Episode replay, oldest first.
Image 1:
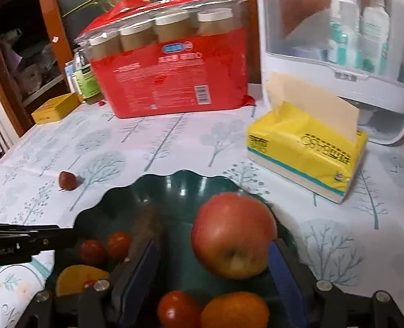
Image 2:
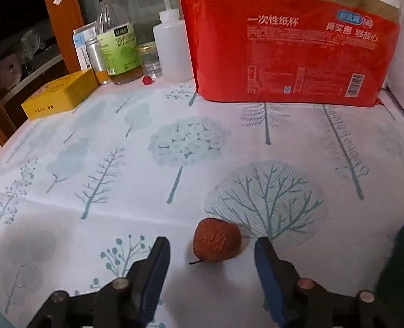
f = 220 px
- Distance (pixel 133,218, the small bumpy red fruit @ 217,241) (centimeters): 8.3
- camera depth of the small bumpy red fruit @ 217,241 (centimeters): 12.1
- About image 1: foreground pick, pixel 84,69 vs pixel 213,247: pixel 213,247
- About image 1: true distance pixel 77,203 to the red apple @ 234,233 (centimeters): 24.2
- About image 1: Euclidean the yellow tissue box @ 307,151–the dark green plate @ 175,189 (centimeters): 14.8
